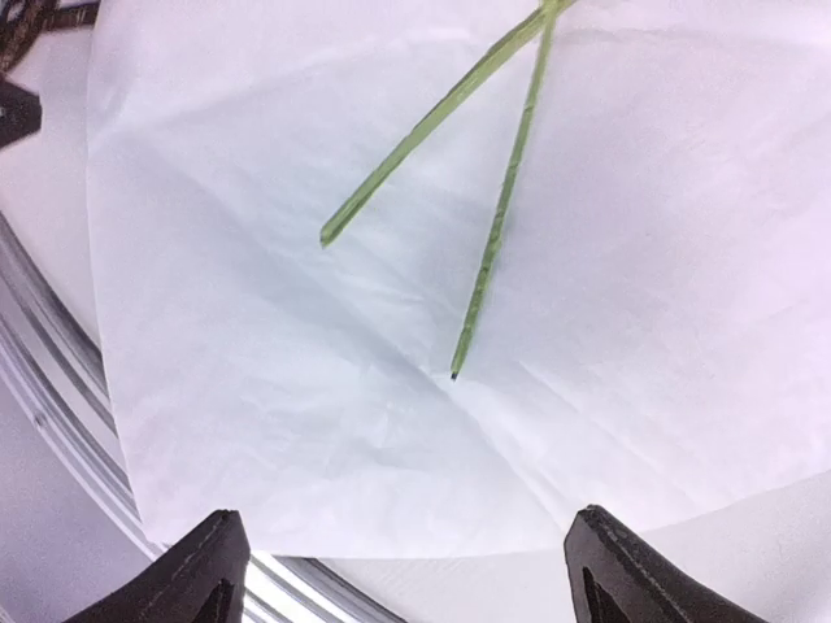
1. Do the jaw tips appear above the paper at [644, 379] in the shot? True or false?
false
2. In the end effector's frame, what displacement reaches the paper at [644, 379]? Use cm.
right: 11.6 / down: 3.0 / forward: 10.1
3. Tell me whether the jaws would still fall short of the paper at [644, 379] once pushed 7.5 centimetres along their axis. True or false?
true
